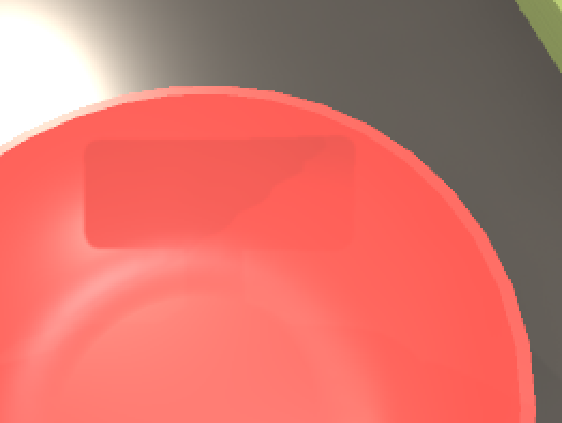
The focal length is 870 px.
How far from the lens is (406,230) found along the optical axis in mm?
222

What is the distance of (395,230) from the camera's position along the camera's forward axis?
0.735 feet

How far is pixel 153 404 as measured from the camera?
22.5 cm

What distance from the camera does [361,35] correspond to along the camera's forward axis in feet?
0.953

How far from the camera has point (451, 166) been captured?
0.259 metres

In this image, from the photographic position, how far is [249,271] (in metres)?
0.243

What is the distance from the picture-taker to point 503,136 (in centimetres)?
26.2
